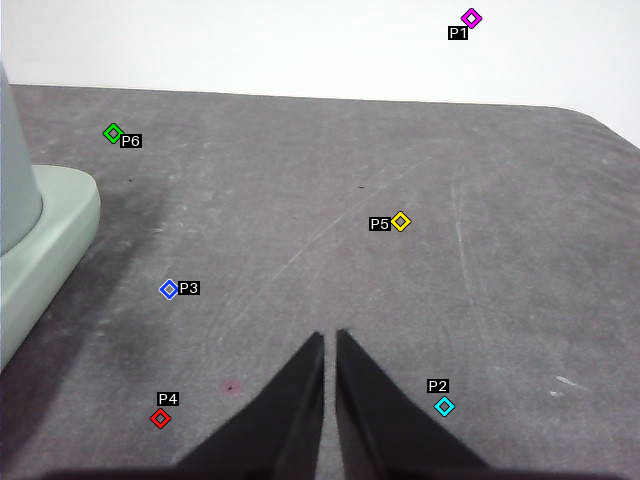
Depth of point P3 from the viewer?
Its depth is about 31.2 cm.
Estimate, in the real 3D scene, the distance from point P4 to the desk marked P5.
I get 25.2 cm.
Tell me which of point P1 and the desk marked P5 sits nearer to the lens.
That's the desk marked P5.
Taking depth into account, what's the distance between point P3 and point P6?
I'd say 30.0 cm.
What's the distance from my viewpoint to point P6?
I'd estimate 52.6 cm.
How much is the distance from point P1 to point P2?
Somewhere around 56.9 cm.
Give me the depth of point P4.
Depth: 23.2 cm.
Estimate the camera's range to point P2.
About 24.7 cm.
